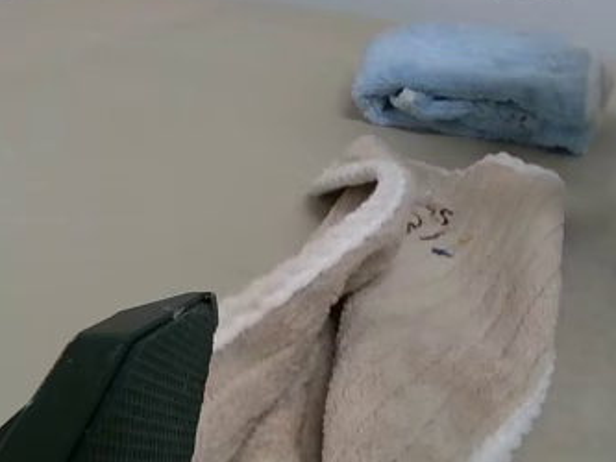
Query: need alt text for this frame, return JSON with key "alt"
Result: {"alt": "Rumpled beige towel and a folded light-blue towel on a plain surface, with a black gripper finger at lower left"}
Query: What's the depth to point (239, 366)? Give it in mm. Roughly is fine.
Result: 220 millimetres
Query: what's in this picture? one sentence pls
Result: Two towels, a rumpled beige one with white edging and a folded blue one, lie on a plain surface with part of a black gripper at the lower left.
Query: Work out how far the light-blue folded towel near (478, 87) is from the camera's viewpoint. Give it in mm. Roughly is fine.
Result: 429 millimetres
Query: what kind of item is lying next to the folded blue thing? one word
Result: towel
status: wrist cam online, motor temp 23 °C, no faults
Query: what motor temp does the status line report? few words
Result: 23 °C
Query: What depth would a depth sensor at the camera report for point (398, 137)? Give it in mm. Roughly is fine.
Result: 454 millimetres
